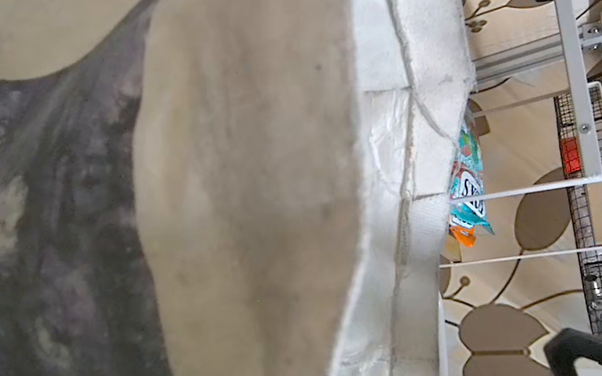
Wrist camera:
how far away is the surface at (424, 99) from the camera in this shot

Estimated at 26.6 cm.

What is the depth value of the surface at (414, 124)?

It's about 27.8 cm away.

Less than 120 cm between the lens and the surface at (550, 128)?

Yes.

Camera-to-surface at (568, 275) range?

Somewhere near 80.1 cm.

